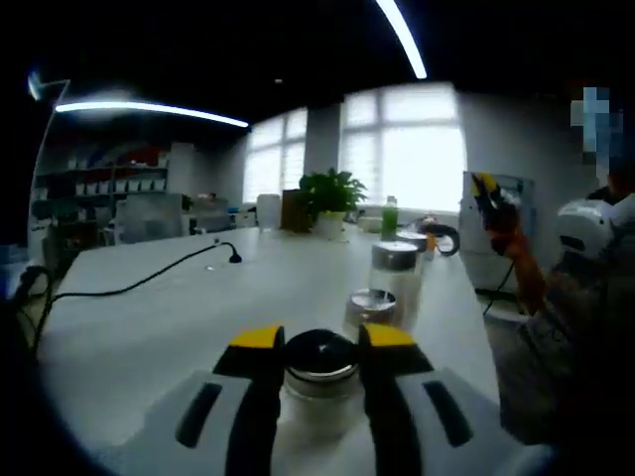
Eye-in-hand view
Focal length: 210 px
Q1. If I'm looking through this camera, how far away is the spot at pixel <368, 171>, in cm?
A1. 267.6

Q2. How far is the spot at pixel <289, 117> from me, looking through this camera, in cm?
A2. 339.3

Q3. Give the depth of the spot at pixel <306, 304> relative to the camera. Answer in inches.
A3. 13.1

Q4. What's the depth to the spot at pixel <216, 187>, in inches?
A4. 194.8

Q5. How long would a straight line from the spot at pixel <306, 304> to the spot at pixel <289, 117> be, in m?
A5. 3.885

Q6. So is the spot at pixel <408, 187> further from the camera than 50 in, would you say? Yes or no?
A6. yes

